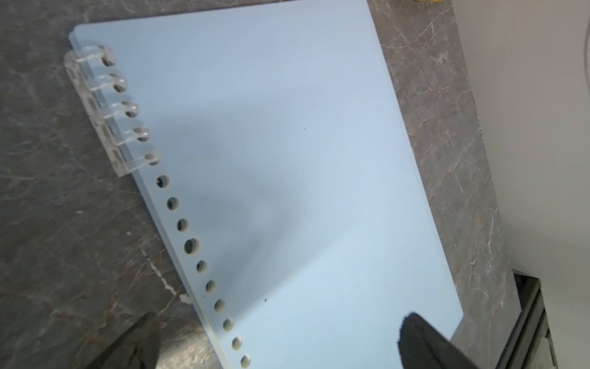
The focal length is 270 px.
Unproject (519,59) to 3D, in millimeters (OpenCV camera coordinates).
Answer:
(254, -134, 311)

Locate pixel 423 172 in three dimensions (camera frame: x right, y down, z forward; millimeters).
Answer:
(109, -10, 235)

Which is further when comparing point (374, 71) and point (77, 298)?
point (374, 71)

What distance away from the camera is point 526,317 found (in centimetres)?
36.0

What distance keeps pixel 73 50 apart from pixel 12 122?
0.105ft

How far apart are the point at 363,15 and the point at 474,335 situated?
29.0 cm

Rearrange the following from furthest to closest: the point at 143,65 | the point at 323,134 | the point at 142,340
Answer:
the point at 323,134
the point at 143,65
the point at 142,340

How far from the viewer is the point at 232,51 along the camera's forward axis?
13.4cm

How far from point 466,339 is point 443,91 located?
21.8 cm

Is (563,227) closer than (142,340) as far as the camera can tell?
No

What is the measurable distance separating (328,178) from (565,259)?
0.38 metres

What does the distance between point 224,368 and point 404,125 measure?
0.638 feet

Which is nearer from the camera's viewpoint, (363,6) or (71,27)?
(71,27)

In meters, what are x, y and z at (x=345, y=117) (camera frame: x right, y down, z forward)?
(0.033, -0.042, 0.179)

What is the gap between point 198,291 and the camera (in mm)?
122

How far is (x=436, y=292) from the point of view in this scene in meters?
0.24

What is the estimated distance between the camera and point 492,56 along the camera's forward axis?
32.6 cm

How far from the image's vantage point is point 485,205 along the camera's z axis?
0.31m

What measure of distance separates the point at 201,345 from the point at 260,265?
0.135 feet

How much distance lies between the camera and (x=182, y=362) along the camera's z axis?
0.12m

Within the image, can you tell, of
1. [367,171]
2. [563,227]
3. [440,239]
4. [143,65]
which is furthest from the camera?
[563,227]

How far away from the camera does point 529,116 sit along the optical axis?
32.6 cm

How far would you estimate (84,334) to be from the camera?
9.8 centimetres
